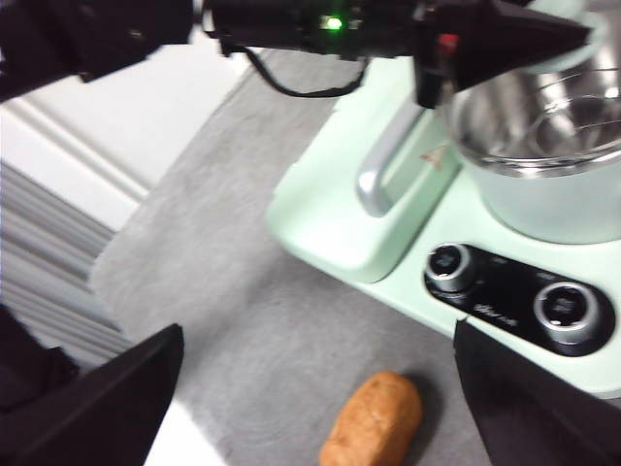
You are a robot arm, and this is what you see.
1. In the camera view, does sliding the steamer near (543, 146) toward the orange-brown potato near (374, 435) mean moving it right or left?
A: left
B: right
A
2. Were the steamer near (543, 146) swapped with the orange-brown potato near (374, 435), would the steamer near (543, 146) move toward the right side of the frame?
A: yes
B: no
B
